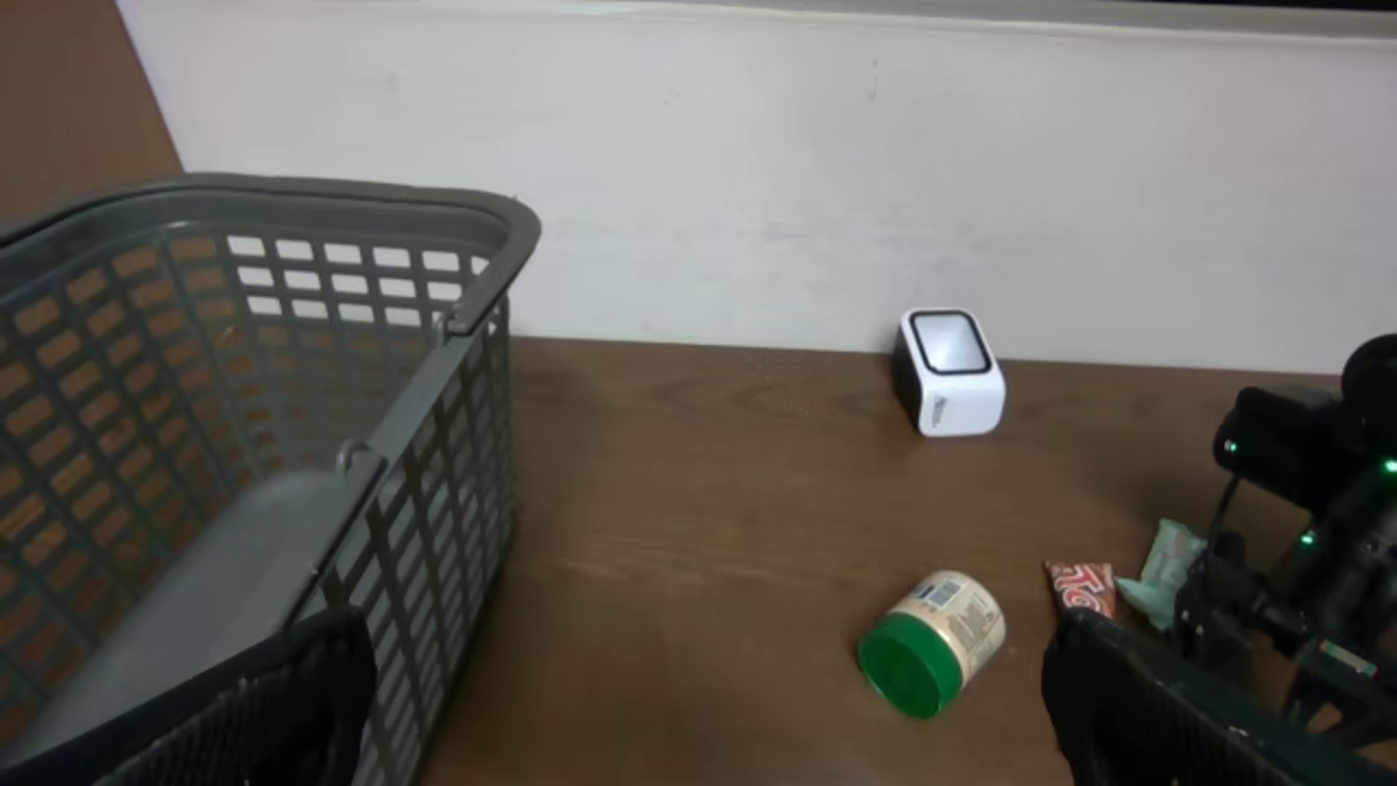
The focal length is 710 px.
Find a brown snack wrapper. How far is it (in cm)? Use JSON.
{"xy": [1083, 581], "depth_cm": 56.3}
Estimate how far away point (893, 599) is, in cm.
55.5
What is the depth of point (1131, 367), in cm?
82.7
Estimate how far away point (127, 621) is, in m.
0.47
